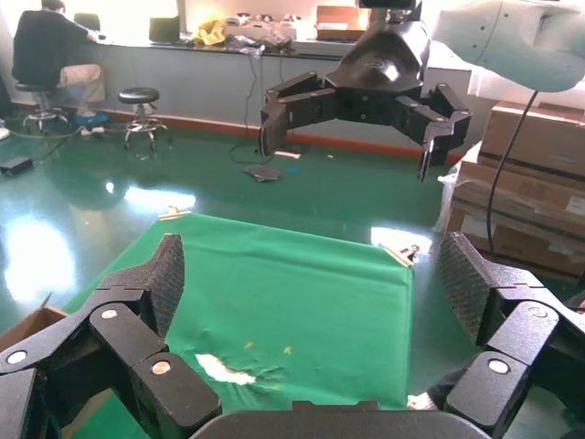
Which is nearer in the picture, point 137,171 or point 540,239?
point 540,239

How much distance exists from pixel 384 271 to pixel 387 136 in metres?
2.727

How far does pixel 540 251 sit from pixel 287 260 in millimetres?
1656

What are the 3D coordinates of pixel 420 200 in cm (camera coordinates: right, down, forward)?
(86.5, -12.6, 269.5)

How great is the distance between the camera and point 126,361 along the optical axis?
0.086 m

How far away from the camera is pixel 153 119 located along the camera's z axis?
3.627 metres

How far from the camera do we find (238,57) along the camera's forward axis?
3.269m

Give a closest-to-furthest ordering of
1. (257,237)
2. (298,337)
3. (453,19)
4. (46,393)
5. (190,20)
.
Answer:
(46,393)
(453,19)
(298,337)
(257,237)
(190,20)

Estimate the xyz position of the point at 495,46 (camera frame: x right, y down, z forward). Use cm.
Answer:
(26.1, -22.2, 51.2)

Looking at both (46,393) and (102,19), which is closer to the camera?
(46,393)

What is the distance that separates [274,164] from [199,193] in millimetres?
711

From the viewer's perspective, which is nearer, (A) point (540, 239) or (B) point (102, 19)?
(A) point (540, 239)

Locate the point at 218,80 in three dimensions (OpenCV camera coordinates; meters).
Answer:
(-0.643, -1.192, 3.424)

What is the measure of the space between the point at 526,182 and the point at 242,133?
2.426m

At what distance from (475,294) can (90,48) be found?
13.852 feet

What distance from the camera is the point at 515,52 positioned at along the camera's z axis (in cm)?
51.4

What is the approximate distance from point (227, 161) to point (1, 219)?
1550 mm

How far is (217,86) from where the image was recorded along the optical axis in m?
3.443

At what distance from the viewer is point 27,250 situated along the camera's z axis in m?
2.111

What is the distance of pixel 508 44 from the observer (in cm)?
50.8

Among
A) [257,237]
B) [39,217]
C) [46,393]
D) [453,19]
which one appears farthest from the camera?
[39,217]

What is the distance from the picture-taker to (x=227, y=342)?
645mm

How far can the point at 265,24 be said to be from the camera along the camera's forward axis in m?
3.184
